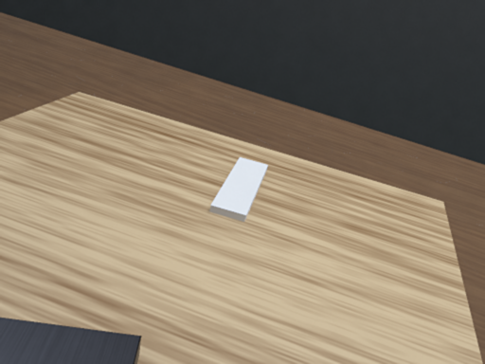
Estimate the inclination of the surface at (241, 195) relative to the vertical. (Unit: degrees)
90 deg.
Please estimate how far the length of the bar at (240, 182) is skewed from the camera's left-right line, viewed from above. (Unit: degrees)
77 deg.
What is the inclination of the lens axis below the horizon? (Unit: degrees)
28 deg.
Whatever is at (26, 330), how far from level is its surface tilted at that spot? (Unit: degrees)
0 deg.
